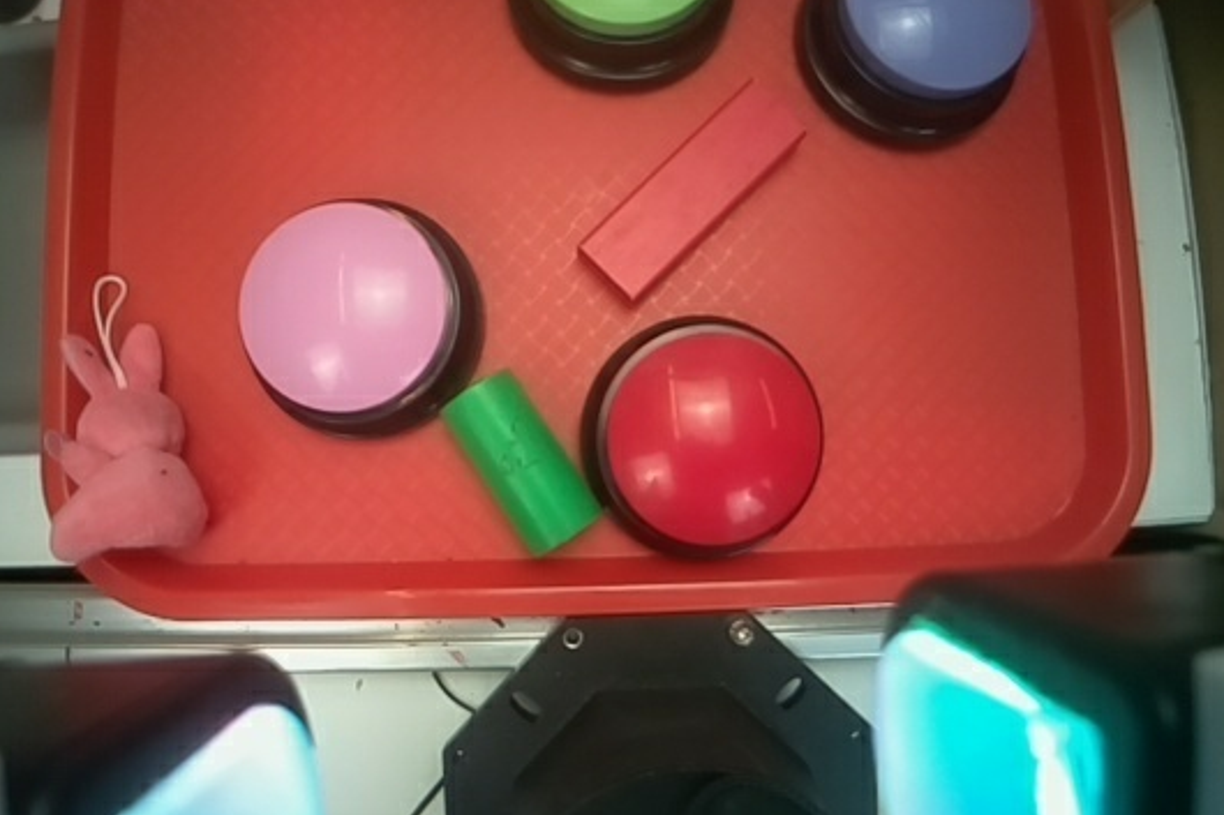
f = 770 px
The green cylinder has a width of 2.9 cm.
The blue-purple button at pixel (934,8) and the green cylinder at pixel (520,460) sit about 21.3 cm from each other.
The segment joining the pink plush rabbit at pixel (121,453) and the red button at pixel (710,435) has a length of 20.2 cm.
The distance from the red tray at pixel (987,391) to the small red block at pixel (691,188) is 13.7 cm.
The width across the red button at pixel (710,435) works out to 8.3 cm.
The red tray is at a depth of 28.9 cm.
